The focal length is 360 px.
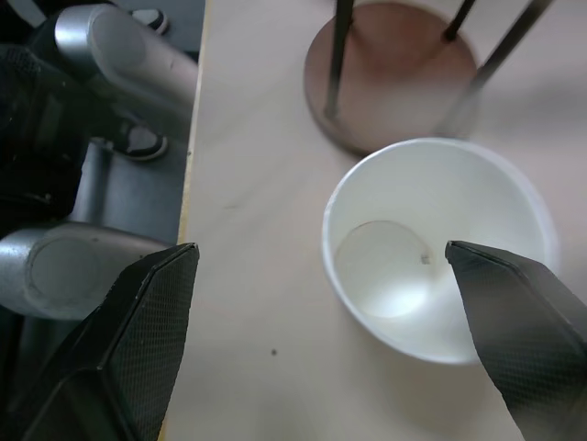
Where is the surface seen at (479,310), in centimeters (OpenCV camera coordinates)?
(4.5, 2.1, 8.5)

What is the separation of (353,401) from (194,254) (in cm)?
14.0

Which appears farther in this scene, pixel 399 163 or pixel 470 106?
pixel 470 106

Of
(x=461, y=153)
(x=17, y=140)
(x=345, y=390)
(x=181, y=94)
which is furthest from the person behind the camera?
(x=181, y=94)

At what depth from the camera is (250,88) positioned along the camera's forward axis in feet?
0.778

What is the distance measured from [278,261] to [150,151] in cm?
99.1

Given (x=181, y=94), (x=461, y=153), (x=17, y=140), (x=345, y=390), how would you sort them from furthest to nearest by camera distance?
(x=181, y=94) → (x=17, y=140) → (x=345, y=390) → (x=461, y=153)

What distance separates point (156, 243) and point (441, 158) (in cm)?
34.6

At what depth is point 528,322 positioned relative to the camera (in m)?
0.069

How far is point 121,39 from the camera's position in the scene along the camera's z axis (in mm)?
343

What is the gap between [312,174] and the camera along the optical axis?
0.733 ft

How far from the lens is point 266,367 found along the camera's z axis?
0.644ft

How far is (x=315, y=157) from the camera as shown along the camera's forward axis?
22.6cm

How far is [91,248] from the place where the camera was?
1.128 ft

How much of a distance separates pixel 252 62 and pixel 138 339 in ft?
0.715

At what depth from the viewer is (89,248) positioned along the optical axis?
34.2cm

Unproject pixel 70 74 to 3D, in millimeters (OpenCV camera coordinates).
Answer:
(-198, -132, 324)

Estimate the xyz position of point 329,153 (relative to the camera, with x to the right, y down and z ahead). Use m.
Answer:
(0.026, -0.042, 0.226)

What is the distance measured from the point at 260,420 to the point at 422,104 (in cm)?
20.9

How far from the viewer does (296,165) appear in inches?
8.84

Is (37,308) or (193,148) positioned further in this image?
(37,308)

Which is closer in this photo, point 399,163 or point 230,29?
point 399,163

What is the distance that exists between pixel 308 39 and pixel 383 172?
0.449ft
